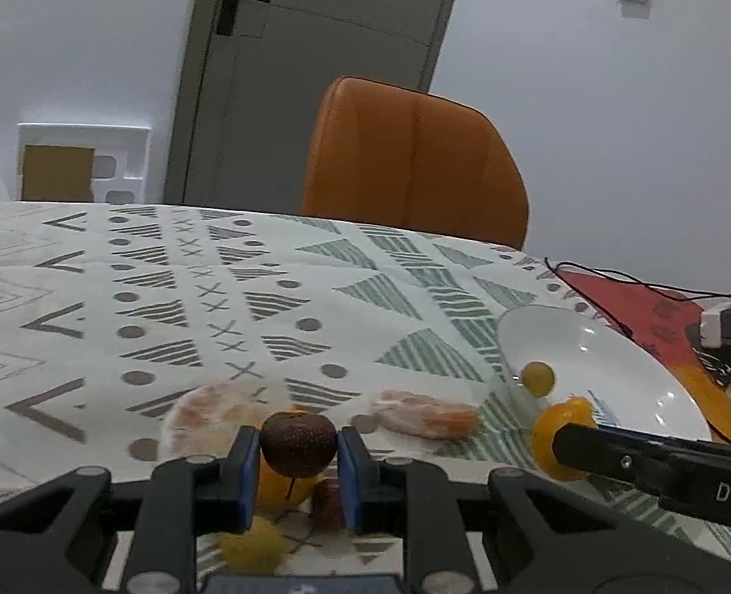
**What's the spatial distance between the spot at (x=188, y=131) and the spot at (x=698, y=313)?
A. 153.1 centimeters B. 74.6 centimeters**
A

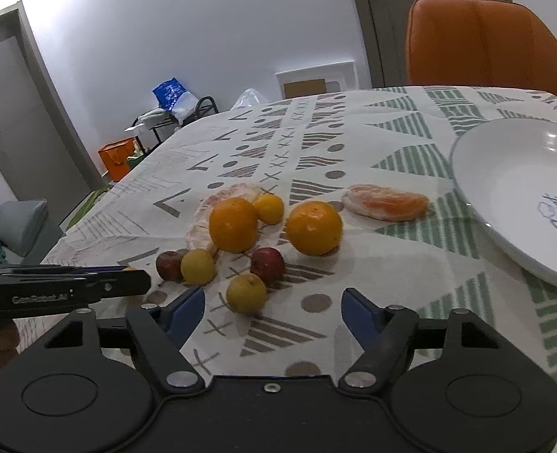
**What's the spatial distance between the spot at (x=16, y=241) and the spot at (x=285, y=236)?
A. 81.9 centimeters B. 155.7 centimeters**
B

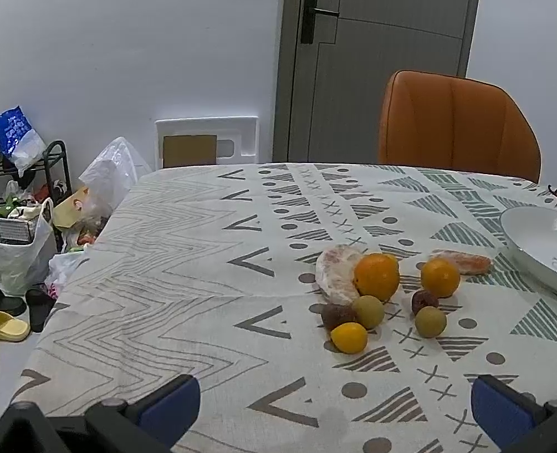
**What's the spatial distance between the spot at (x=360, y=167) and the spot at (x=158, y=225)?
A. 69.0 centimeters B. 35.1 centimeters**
B

